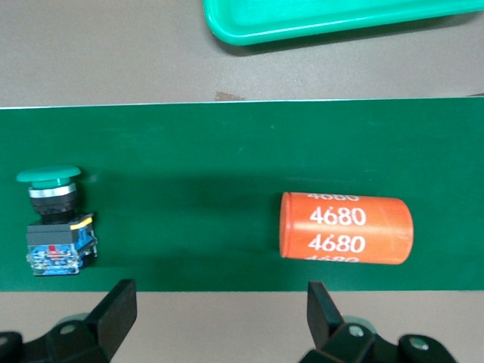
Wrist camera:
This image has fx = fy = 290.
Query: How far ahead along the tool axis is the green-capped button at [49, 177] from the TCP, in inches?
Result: About 2 in along the axis.
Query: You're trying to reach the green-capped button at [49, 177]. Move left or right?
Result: Left for the green-capped button at [49, 177].
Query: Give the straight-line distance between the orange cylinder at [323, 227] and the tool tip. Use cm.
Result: The fingertips are 7 cm from the orange cylinder at [323, 227].
